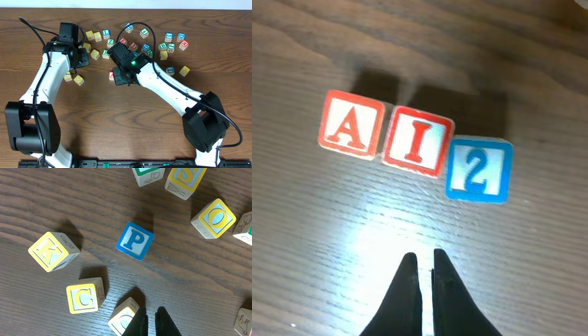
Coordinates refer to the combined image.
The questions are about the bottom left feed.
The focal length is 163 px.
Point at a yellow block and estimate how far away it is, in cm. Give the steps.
Position in the image: (123, 317)
Opposite edges: (113, 330), (133, 299)
Span in the image = √((133 − 113)² + (330 − 299)²) = 37 px
Physical span ≈ 4.0 cm
Distance = focal length × physical span / span in the image = 163 × 4.0 / 37 = 17.6 cm
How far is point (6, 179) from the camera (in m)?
0.183
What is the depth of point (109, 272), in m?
0.196
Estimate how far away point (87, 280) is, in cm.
18.1
